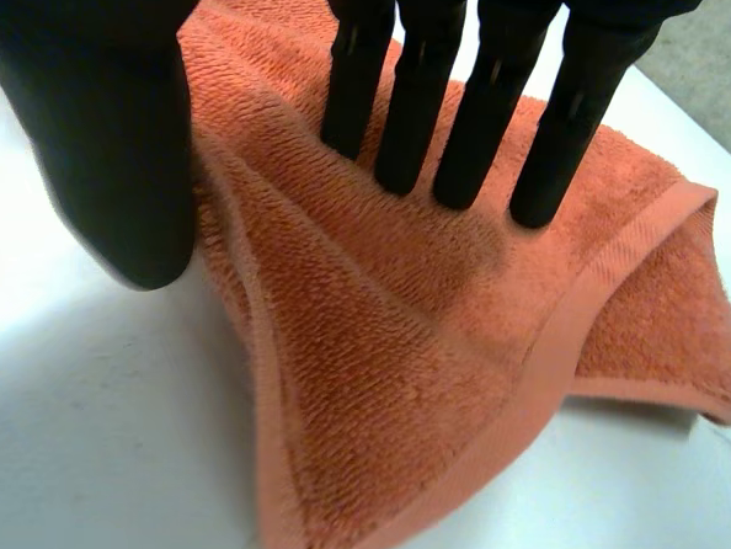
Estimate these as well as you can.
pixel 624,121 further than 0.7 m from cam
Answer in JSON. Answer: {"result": false}
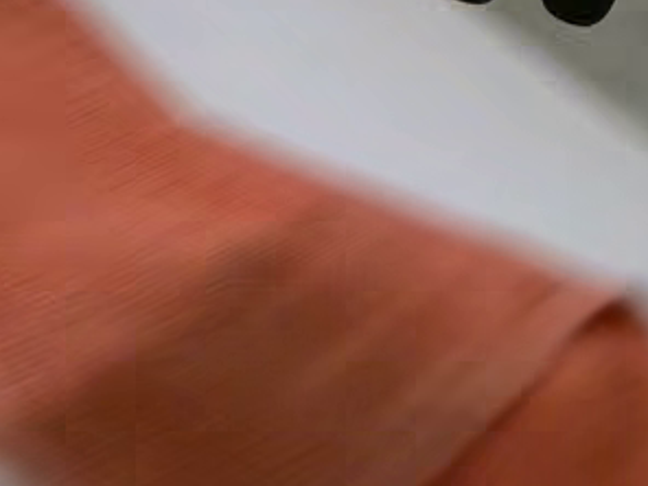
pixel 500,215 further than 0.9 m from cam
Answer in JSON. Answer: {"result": false}
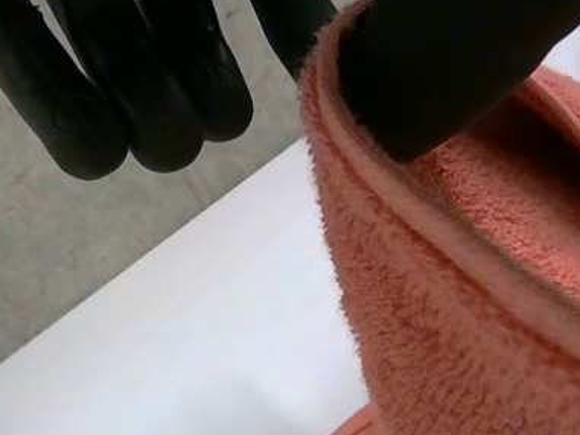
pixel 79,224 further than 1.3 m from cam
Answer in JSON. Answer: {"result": false}
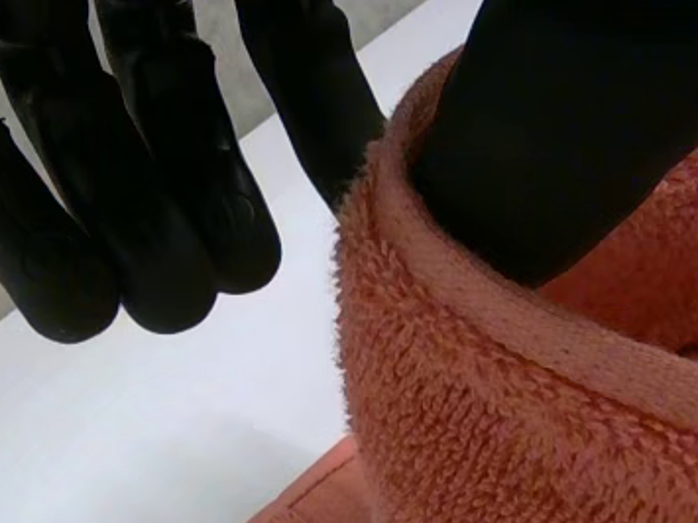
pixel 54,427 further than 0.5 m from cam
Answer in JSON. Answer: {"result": false}
